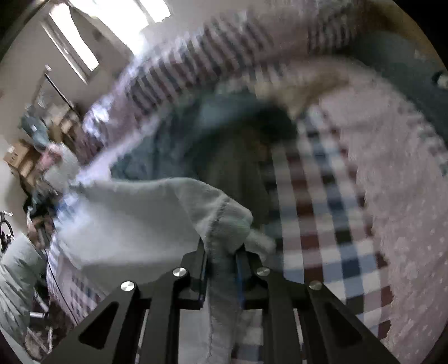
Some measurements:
Input: What is the distance between the camera and the spot at (208, 58)?
Output: 50.3 centimeters.
Input: depth of the spot at (88, 175)
Output: 71.6 centimeters.
Input: How far off is the spot at (137, 288) from the spot at (208, 58)?
Output: 71.4 centimeters.
Input: Range to the spot at (301, 90)?
Output: 33.9 centimeters.
Input: quick q: the spot at (237, 82) under 20 centimeters from the cam? Answer yes or no.
Output: No.
